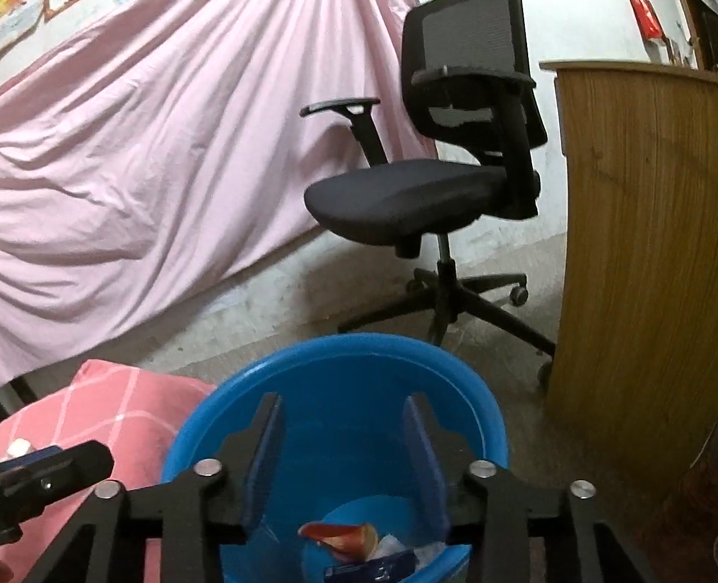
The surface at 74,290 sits 839 mm from the camera.
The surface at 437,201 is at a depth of 530 mm.
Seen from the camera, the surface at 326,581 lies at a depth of 305 mm.
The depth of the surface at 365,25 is 839 mm.
